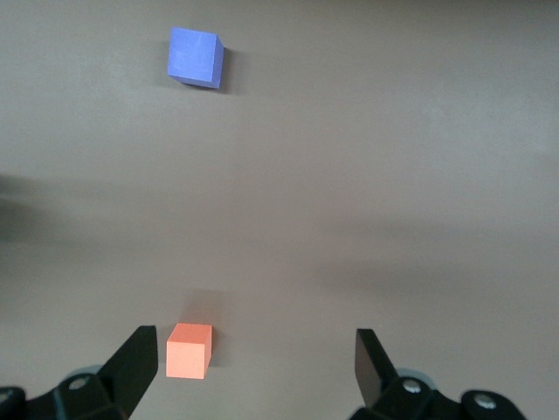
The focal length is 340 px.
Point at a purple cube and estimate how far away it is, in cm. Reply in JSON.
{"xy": [194, 57], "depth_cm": 44.1}
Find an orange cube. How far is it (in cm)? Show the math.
Pixel: (189, 352)
Edge pixels: (187, 378), (190, 324)
Size in the image = √((190 − 187)² + (378 − 324)²) = 54 px
Real size ≈ 8.4 cm
Depth = focal length × real size ÷ size in the image = 340 × 8.4 ÷ 54 = 52.9 cm
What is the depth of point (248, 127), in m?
0.520
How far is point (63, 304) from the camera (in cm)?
57.6
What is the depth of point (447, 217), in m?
0.555
